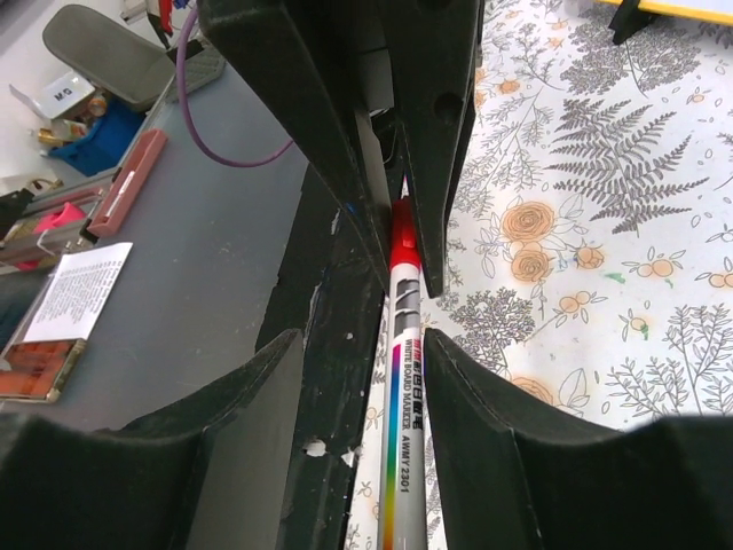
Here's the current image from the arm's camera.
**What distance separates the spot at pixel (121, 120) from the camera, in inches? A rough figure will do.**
87 in

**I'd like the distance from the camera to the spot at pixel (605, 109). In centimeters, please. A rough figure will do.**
38 cm

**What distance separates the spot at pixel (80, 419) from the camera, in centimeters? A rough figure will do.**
47 cm

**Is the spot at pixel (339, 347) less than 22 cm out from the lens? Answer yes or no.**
no

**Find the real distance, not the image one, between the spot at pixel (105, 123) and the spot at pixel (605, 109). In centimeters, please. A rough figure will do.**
235 cm

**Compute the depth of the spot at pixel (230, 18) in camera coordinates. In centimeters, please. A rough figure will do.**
10 cm

